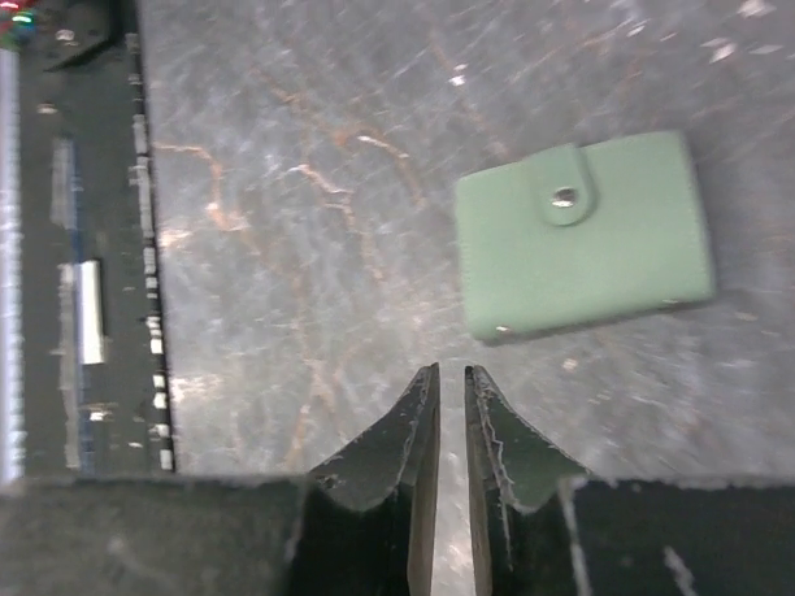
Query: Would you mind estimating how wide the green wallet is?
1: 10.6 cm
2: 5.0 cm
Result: 1
